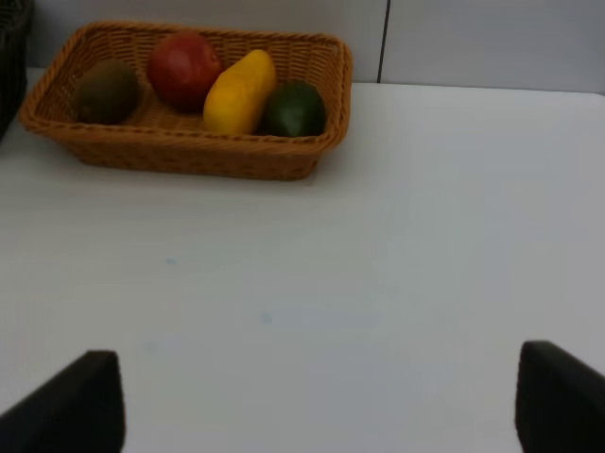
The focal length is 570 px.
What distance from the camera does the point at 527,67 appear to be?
66.5 cm

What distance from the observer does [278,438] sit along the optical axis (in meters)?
0.39

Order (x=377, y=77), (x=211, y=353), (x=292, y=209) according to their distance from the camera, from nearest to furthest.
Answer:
(x=211, y=353)
(x=292, y=209)
(x=377, y=77)

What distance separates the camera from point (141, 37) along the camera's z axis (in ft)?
2.06

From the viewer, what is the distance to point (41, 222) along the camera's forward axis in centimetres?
51.3

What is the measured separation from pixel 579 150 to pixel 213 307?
0.41 m

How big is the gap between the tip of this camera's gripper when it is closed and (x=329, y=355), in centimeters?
31.6

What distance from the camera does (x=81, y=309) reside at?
451 millimetres

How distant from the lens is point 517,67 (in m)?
0.67

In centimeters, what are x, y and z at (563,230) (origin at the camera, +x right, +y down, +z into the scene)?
(23.4, 0.3, 52.5)

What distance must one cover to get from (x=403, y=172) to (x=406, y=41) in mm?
175

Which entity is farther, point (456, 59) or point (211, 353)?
point (456, 59)

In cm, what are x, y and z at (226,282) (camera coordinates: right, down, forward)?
(-6.4, 4.5, 47.3)

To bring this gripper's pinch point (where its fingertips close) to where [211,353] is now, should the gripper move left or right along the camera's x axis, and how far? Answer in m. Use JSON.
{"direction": "left", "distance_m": 0.072}

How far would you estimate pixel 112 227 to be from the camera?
511 millimetres

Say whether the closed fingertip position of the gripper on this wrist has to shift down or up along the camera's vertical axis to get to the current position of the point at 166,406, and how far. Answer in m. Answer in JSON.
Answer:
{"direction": "down", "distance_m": 0.093}

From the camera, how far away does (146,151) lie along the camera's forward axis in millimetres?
528

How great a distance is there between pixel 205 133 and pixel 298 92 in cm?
10.1

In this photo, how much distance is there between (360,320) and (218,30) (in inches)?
14.36

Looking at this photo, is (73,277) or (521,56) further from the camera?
(521,56)

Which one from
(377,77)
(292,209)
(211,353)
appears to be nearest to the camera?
(211,353)

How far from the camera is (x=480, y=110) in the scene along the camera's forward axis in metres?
0.65

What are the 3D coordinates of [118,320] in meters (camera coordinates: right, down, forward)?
(-0.143, 0.071, 0.445)

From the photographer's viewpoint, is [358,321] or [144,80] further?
[144,80]

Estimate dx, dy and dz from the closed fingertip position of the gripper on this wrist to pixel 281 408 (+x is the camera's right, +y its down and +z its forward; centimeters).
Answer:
(-1.9, 9.5, 27.9)

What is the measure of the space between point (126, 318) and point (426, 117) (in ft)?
1.26

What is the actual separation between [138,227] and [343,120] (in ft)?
0.68
